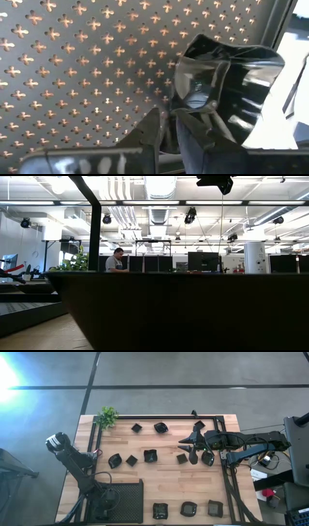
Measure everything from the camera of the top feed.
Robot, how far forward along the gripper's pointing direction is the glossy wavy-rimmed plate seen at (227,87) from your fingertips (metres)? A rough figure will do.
0.03 m
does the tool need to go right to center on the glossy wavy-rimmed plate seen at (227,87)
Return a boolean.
true
